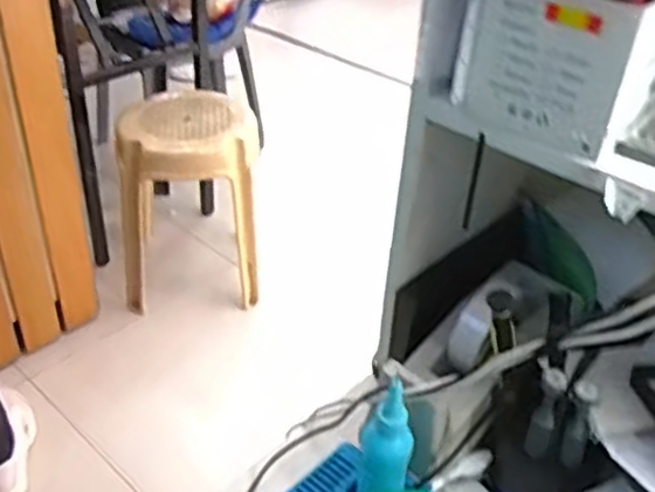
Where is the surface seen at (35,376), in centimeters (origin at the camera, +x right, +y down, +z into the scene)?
(-68.1, 30.5, 174.4)

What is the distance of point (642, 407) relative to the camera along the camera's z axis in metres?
0.56

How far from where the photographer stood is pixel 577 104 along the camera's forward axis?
45.9cm

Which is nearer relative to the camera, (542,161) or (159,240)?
(542,161)

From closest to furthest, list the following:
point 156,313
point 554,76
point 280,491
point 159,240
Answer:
1. point 554,76
2. point 280,491
3. point 156,313
4. point 159,240

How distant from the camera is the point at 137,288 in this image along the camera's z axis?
71.91 inches

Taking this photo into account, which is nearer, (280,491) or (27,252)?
(280,491)

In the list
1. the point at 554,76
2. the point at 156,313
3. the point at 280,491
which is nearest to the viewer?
the point at 554,76

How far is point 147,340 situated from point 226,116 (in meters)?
0.60

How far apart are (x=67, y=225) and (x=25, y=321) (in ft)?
0.79

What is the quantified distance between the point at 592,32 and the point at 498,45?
58mm

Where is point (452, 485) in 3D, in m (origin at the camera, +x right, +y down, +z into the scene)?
(0.094, 0.180, 0.580)

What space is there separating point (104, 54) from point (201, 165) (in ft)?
1.16

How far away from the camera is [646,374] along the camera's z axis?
0.58 metres

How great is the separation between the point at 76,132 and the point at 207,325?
23.33 inches

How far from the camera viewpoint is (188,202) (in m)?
2.22

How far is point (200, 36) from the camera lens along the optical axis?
186.1 centimetres

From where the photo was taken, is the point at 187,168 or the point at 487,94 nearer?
the point at 487,94

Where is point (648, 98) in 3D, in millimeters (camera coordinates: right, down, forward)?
(199, -91, 486)

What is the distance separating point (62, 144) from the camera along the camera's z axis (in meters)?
1.62

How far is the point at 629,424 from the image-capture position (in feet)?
1.81

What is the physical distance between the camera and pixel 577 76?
0.45m

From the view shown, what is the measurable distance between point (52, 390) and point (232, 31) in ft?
3.59
